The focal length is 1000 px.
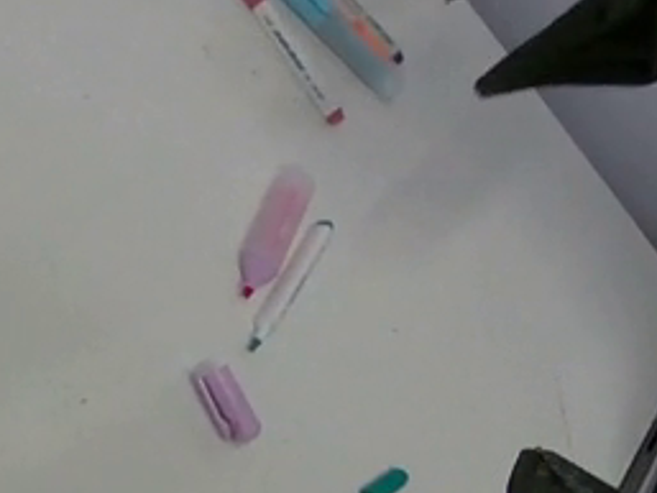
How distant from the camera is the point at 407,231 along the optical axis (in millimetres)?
674

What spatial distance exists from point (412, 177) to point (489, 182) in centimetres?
8.2

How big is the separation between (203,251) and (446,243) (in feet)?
0.659

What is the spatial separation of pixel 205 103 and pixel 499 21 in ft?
1.202

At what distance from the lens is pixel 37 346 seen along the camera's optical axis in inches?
18.50

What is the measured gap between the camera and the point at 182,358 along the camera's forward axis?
0.518 metres

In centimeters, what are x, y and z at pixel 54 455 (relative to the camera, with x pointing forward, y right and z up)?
(45.0, -12.7, -9.7)

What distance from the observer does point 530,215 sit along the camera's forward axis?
77.1 centimetres

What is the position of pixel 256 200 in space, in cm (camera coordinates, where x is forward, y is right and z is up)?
(60.2, -4.3, 2.6)

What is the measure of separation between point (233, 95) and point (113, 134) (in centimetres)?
9.9

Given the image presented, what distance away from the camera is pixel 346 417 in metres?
0.569

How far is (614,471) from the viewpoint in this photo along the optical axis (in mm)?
702

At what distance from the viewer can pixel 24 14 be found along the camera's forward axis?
1.830ft

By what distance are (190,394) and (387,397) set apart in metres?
0.138

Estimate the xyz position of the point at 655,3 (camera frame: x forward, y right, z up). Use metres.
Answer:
(0.429, 0.133, 0.098)

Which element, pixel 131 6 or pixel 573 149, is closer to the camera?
pixel 131 6

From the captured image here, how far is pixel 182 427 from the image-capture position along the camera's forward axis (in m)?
0.499

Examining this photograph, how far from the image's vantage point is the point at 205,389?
51.0 centimetres

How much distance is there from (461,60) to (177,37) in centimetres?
26.8
